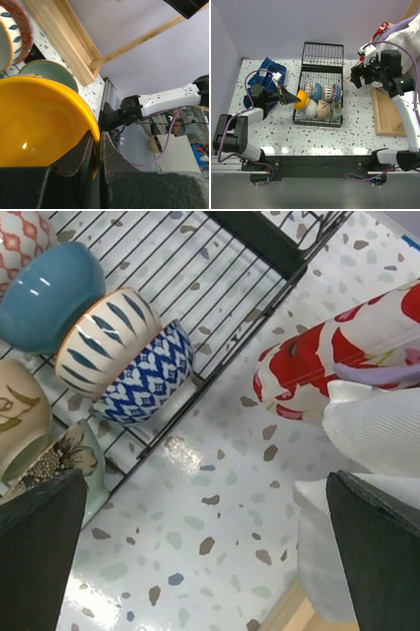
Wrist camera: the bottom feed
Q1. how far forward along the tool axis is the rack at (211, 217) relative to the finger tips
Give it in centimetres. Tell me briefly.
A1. 42.2 cm in the pointing direction.

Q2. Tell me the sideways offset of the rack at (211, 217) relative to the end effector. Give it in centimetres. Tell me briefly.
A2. About 0.4 cm to the right, I think.

